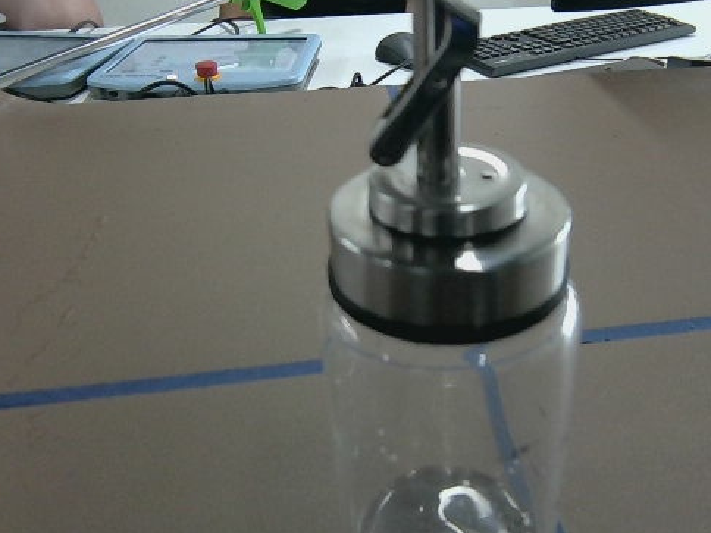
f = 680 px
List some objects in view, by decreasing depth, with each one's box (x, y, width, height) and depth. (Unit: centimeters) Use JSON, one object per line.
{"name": "black keyboard", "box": [467, 9, 228, 67], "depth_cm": 109.3}
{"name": "black computer mouse", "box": [375, 32, 39, 34], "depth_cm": 106.1}
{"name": "light blue control box", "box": [87, 34, 235, 66], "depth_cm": 96.7}

